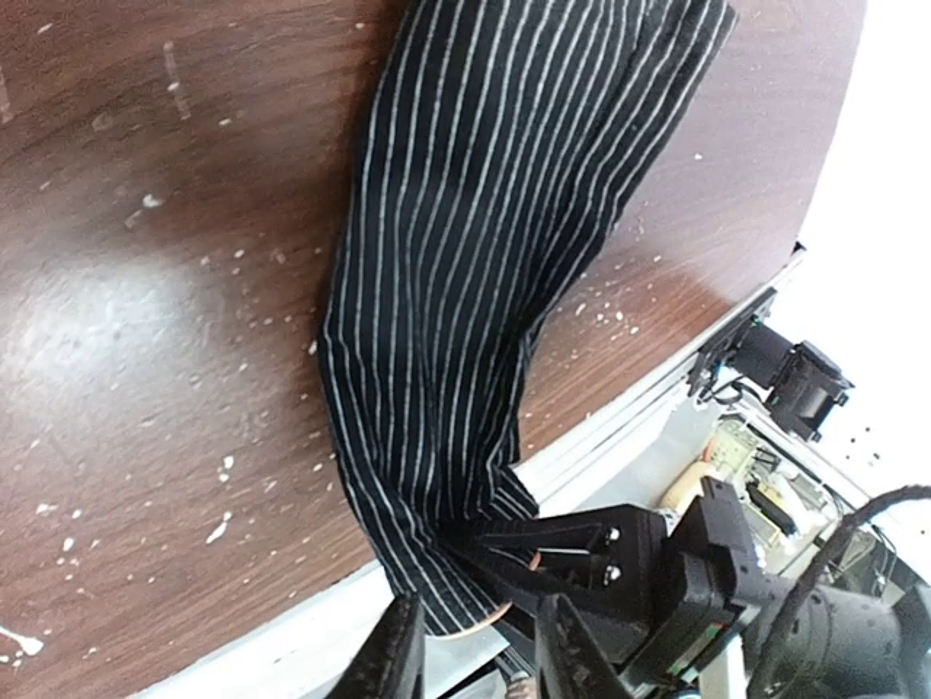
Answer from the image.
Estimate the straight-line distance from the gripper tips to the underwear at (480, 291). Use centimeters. 10.3 cm
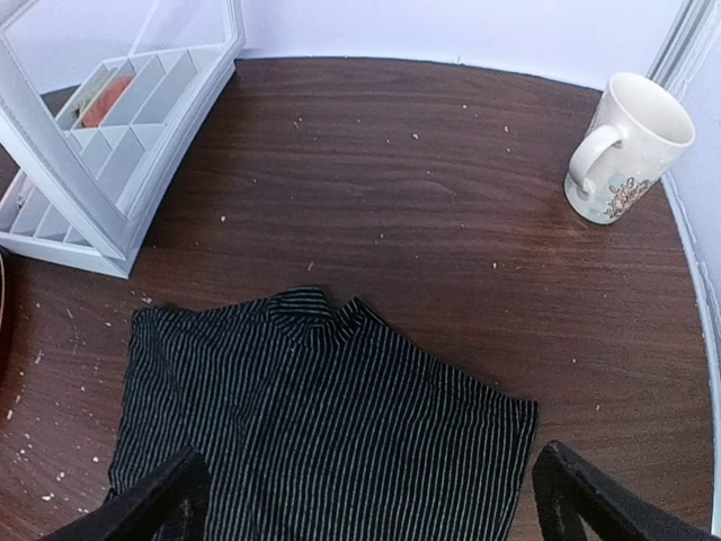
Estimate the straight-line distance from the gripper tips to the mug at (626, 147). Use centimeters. 30.5 cm
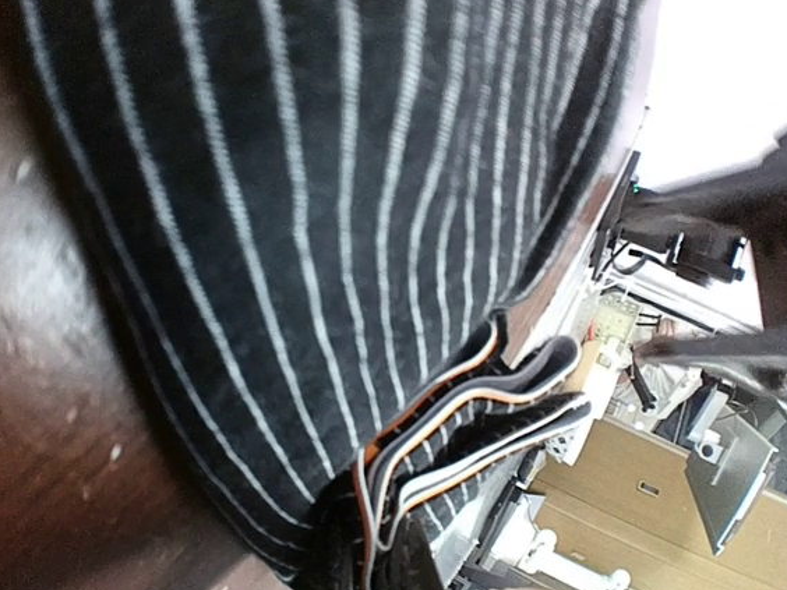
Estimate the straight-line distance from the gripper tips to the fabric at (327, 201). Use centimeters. 7.5 cm
